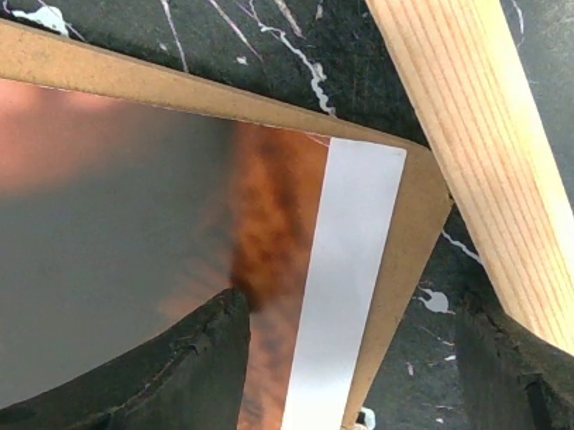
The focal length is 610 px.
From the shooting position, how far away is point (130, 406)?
0.262 feet

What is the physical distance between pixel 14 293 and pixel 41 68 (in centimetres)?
6.4

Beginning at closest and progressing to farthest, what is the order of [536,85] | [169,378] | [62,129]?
[169,378] < [536,85] < [62,129]

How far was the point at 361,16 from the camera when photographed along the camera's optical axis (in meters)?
0.115

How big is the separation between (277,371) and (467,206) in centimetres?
7.2

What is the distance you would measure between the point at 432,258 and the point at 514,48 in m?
0.051

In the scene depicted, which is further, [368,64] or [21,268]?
[21,268]

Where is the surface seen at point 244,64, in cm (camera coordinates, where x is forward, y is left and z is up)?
(12.4, 0.8, 3.0)

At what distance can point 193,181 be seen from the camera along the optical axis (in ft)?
0.452

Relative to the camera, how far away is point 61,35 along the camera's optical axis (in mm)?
128

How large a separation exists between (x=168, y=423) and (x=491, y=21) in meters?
0.087

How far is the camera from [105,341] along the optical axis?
0.168m

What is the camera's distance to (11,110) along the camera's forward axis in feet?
0.445

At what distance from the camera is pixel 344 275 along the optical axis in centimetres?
14.4

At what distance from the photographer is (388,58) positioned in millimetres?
118

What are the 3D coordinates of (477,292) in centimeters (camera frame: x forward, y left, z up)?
(13.8, -4.5, -1.8)

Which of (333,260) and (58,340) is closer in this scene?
(333,260)

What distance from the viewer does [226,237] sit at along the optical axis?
0.473ft

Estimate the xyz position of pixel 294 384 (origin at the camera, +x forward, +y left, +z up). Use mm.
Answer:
(165, -2, -46)

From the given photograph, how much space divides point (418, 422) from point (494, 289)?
57 millimetres

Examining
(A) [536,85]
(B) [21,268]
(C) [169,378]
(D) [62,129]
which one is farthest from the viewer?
(B) [21,268]

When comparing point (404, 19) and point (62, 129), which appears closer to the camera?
point (404, 19)
